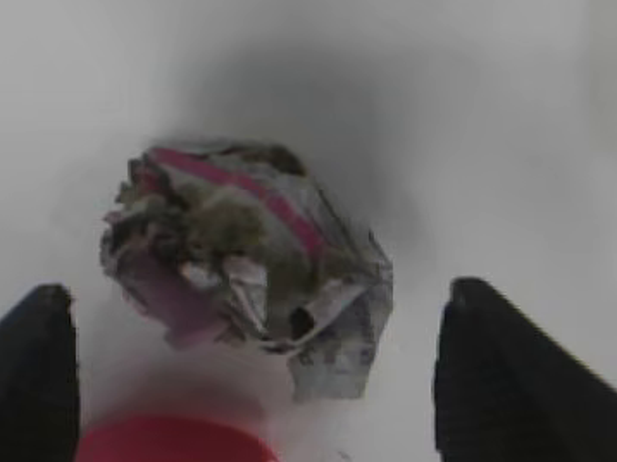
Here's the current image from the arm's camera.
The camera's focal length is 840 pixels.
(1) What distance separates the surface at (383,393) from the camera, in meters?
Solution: Roughly 0.159 meters from the viewpoint.
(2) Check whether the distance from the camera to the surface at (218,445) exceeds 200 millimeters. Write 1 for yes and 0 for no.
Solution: 0
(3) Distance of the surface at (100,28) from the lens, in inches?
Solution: That's 5.2 inches.
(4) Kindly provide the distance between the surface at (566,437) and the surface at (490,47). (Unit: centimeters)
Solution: Straight line: 7.5 centimeters.
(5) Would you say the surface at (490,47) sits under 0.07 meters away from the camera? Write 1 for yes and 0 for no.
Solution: 0
